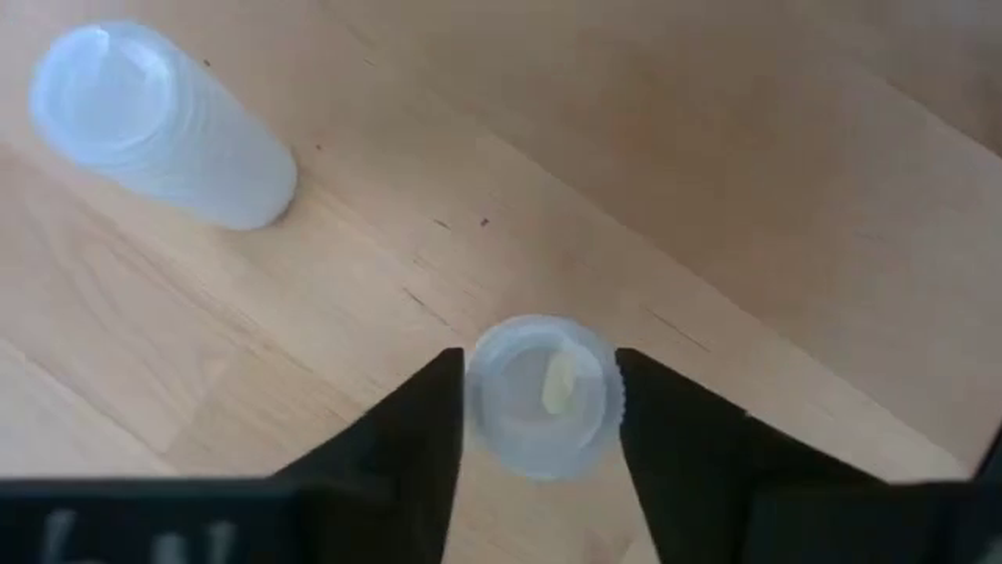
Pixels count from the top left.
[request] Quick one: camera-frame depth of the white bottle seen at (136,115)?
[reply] 0.103 m.
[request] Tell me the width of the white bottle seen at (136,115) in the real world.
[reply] 0.032 m.
